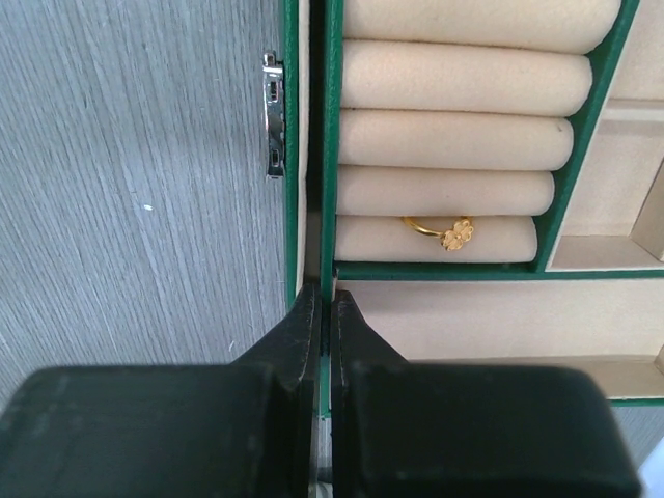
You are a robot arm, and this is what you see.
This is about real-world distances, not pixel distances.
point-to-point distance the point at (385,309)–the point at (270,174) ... 81 mm
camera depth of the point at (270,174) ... 127 mm
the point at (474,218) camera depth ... 146 mm
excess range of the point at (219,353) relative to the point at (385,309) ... 65 mm
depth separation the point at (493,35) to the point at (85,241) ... 78 mm
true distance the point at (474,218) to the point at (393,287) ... 45 mm
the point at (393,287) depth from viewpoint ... 171 mm
